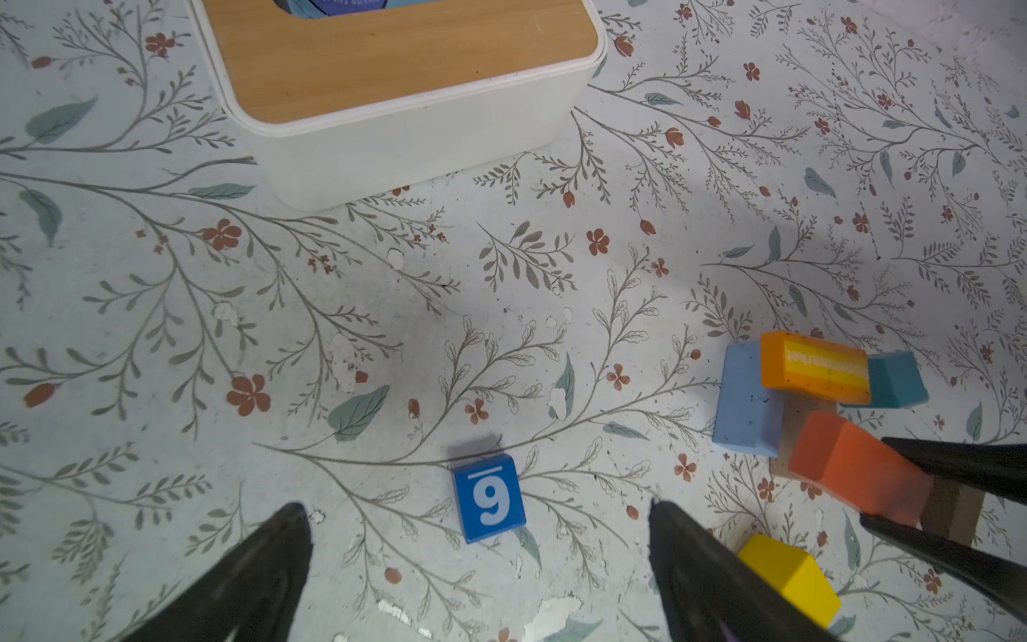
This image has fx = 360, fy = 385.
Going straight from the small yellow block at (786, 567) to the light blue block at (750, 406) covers 8cm.
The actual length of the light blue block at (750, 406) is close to 6cm.
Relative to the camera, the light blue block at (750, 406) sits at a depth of 20cm.
